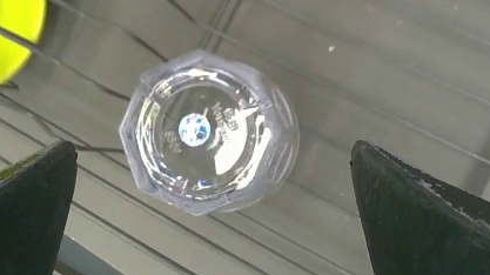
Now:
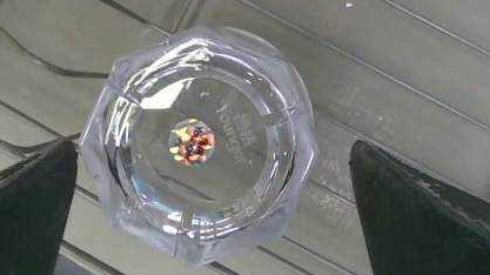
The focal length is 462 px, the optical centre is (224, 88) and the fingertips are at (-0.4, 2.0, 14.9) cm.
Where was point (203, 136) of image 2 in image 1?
[202, 125]
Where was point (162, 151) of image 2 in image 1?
[174, 136]
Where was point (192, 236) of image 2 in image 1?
[192, 197]
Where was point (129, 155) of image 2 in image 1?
[151, 139]
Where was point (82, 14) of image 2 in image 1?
[126, 55]
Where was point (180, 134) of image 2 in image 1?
[186, 124]
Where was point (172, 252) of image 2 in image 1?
[178, 206]
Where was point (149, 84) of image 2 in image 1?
[166, 90]
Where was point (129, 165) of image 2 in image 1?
[151, 146]
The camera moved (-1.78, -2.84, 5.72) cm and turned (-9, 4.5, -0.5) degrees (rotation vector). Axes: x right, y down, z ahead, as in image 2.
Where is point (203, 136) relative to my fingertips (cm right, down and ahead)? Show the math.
In image 1: (202, 125)
Lens distortion: small
Corrected for the turn = (202, 125) rotated by (9, -4.5, 0.5) degrees = (165, 52)
Disparity in y = 52 - 136 = -84 px
Pixels from centre = 52 - 88 = -36 px
Depth = (focal length × move down - pixels from centre × move ahead) / disparity = (462 × (-2.84) - (-36) × 5.72) / (-84) = (-1312.08 - (-205.92)) / (-84) = -1106.16 / (-84) = 13.2 cm
Right of the camera = (x - centre x) × depth / focal length = (203 - 224) × 13.2 / 462 = -0.6 cm
Down from the camera = (y - centre y) × depth / focal length = (136 - 88) × 13.2 / 462 = 1.4 cm
Offset = (right, down, depth) - fingertips = (-0.6, 1.4, 13.2) - (-0.4, 2.0, 14.9) = (-0.2, -0.6, -1.7) cm
Between the fingers? maybe
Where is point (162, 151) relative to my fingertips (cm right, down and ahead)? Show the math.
In image 1: (174, 136)
Lens distortion: small
Corrected for the turn = (174, 136) rotated by (9, -4.5, 0.5) degrees = (137, 63)
Disparity in y = 63 - 151 = -88 px
Pixels from centre = 63 - 88 = -25 px
Depth = (focal length × move down - pixels from centre × move ahead) / disparity = (462 × (-2.84) - (-25) × 5.72) / (-88) = (-1312.08 - (-143)) / (-88) = -1169.08 / (-88) = 13.3 cm
Right of the camera = (x - centre x) × depth / focal length = (162 - 224) × 13.3 / 462 = -1.8 cm
Down from the camera = (y - centre y) × depth / focal length = (151 - 88) × 13.3 / 462 = 1.8 cm
Offset = (right, down, depth) - fingertips = (-1.8, 1.8, 13.3) - (-0.4, 2.0, 14.9) = (-1.4, -0.2, -1.6) cm
Between the fingers? maybe
